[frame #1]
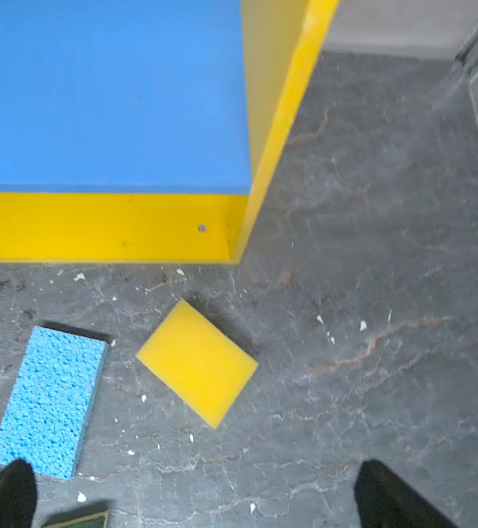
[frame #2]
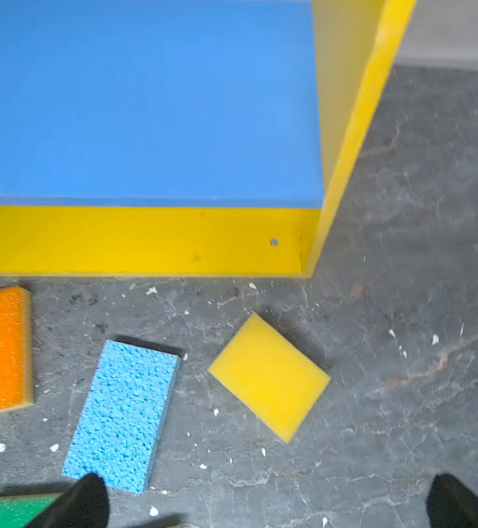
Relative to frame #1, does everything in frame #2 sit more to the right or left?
Right

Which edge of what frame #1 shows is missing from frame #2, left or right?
Right

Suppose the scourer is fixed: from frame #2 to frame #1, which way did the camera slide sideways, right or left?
Right

